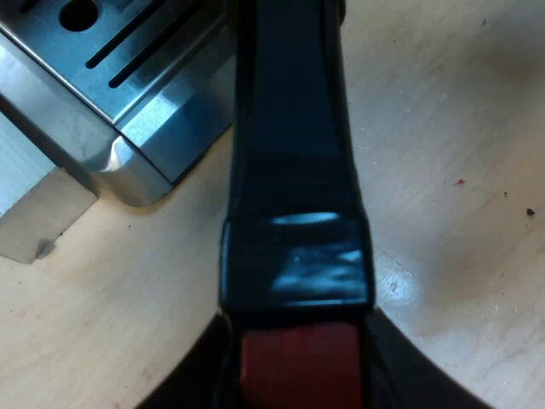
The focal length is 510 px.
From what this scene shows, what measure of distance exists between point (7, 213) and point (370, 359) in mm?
202

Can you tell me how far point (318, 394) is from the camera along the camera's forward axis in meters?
0.084

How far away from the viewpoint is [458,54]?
11.87 inches

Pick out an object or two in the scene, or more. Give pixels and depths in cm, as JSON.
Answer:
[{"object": "dark red-tipped handle", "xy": [294, 170], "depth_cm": 9.0}]

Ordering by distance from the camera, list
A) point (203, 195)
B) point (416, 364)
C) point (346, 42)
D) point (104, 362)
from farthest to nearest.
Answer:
point (346, 42), point (203, 195), point (104, 362), point (416, 364)

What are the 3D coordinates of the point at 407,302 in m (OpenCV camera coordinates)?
(0.066, 0.044, 0.265)

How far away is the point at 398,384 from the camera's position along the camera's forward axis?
0.077 meters

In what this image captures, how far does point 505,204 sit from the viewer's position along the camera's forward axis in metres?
0.277

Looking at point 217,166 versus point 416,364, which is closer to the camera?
point 416,364

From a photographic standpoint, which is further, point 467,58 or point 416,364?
point 467,58

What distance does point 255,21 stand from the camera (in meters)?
0.101

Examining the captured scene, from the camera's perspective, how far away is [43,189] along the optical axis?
0.241 meters

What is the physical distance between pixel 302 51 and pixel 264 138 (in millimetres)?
20

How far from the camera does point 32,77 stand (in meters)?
0.246

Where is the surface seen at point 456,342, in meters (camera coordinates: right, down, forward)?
(0.088, 0.062, 0.259)

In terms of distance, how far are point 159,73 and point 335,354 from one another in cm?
19.1

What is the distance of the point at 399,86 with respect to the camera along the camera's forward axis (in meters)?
0.298
